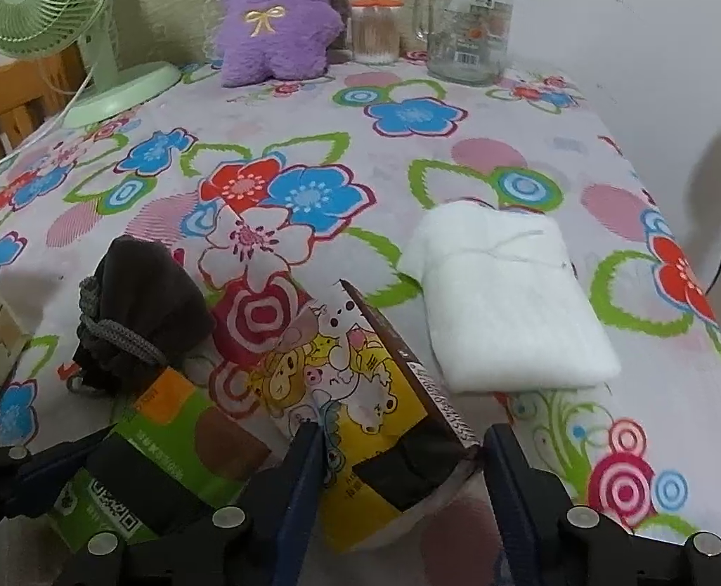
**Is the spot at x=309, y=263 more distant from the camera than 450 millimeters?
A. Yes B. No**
B.

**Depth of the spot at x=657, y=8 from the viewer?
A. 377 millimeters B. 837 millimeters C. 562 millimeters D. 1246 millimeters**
A.

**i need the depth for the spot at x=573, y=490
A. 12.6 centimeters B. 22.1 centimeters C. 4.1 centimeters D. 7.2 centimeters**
A.

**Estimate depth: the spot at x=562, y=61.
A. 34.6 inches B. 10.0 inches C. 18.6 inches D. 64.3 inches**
C.

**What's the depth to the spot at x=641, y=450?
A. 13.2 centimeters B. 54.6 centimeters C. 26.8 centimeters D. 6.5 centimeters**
A.

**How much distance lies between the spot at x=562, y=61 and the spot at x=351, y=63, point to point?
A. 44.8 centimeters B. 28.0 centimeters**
B.

